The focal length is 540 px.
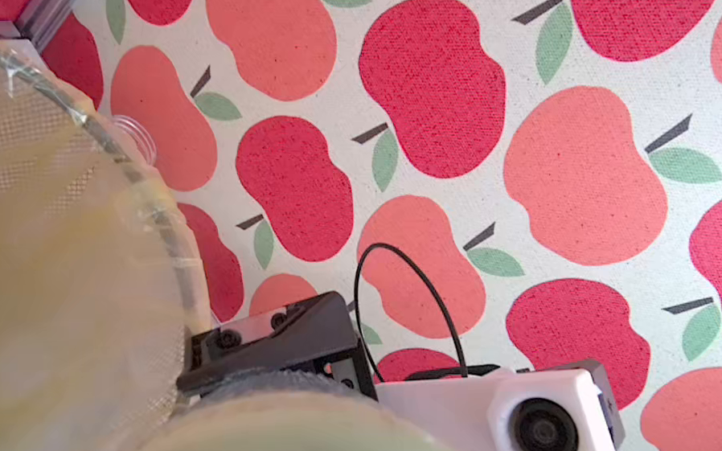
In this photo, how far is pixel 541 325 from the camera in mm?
689

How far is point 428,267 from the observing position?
0.703 metres

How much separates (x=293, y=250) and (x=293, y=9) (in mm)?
277

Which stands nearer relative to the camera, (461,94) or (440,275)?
(461,94)

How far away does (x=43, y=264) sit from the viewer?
313mm

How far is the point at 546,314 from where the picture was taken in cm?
68.5

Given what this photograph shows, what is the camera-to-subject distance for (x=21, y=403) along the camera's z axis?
0.300 m

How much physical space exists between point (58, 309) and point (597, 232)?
1.834 feet

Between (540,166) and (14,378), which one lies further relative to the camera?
(540,166)

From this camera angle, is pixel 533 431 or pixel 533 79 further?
pixel 533 79

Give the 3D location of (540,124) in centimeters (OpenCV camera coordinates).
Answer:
(18.6, -9.6, 63.0)

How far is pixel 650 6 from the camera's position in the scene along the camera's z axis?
582 mm

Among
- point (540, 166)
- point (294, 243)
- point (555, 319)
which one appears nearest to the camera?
point (540, 166)

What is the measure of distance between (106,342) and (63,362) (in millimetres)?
37

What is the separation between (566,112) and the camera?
62.0 cm

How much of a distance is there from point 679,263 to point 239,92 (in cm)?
54.0

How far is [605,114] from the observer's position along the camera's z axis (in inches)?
24.15

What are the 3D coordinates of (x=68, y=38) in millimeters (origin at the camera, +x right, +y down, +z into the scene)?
(-406, -237, 736)

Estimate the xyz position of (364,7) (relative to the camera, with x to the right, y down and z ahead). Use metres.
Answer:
(-0.002, -0.220, 0.641)

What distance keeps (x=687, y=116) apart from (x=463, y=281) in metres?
0.270

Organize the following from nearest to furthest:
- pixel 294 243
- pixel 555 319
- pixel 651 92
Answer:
pixel 651 92
pixel 555 319
pixel 294 243

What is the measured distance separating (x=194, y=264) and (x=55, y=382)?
10.8cm

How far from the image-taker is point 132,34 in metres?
0.712
